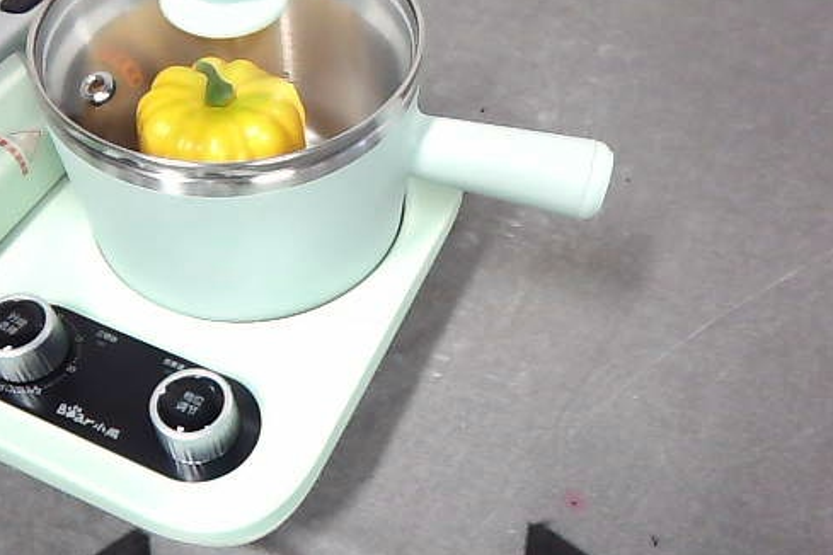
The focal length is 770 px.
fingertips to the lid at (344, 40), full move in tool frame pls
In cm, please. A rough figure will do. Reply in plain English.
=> The TCP reaches the lid at (344, 40) after a tool-frame translation of 0 cm to the right, 8 cm up and 28 cm forward.
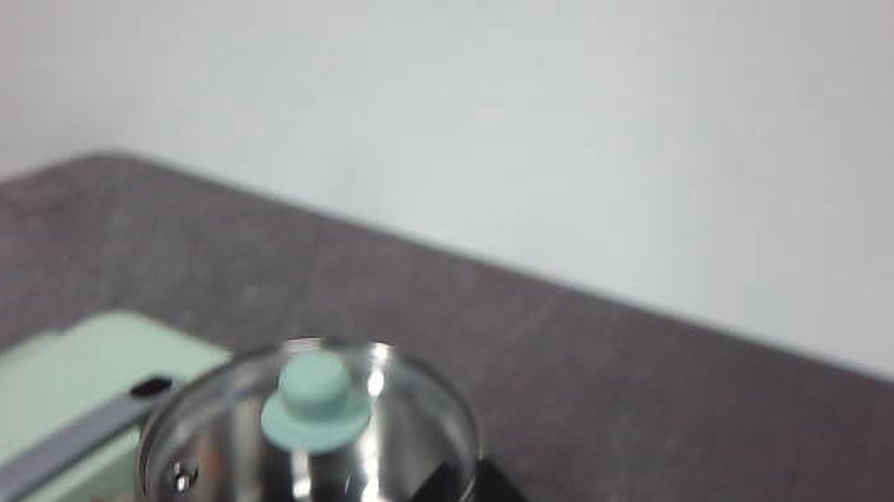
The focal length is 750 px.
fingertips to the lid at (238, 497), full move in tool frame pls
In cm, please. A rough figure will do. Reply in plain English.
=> The TCP reaches the lid at (238, 497) after a tool-frame translation of 11 cm to the left, 15 cm down and 22 cm forward.
